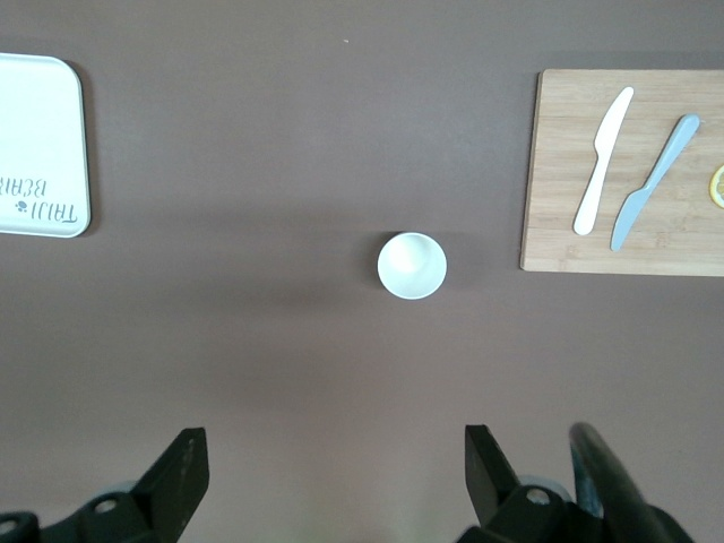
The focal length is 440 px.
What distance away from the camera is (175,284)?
1.942ft

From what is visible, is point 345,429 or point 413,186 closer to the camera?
point 413,186

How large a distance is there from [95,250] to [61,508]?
42.8 centimetres

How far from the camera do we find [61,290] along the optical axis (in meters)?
0.601

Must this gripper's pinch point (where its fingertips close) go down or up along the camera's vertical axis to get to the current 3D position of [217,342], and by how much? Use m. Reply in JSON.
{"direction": "down", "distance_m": 0.036}

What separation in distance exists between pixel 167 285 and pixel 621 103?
0.611 m

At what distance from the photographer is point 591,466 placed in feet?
0.385

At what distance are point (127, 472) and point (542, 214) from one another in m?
0.704

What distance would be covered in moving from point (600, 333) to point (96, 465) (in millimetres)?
759

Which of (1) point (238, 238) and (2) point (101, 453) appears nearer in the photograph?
(1) point (238, 238)

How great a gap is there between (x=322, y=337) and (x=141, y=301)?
25.4 centimetres

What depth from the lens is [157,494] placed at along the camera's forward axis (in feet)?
0.376

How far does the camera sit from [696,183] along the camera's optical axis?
1.706 feet

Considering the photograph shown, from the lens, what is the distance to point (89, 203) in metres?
0.570

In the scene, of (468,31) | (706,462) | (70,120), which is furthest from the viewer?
(706,462)

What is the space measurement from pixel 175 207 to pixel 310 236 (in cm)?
18.0

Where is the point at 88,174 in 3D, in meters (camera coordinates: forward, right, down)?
(0.563, -0.358, -0.128)

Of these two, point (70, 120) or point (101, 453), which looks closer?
point (70, 120)

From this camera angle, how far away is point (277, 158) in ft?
1.800

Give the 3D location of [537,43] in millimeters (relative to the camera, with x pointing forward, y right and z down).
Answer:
(506, 202, -268)

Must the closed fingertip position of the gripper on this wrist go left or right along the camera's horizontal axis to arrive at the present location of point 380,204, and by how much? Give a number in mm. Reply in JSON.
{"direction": "right", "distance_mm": 31}

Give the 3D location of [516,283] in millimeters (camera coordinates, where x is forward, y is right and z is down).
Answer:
(572, 199, 13)

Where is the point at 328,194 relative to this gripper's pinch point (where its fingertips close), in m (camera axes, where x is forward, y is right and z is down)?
(0.392, -0.035, -0.160)

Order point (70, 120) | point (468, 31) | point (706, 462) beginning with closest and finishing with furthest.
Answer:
point (468, 31)
point (70, 120)
point (706, 462)

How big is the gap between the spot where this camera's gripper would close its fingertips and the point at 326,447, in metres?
0.514

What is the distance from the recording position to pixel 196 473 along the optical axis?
0.139m

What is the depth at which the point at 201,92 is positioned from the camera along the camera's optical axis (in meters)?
0.535
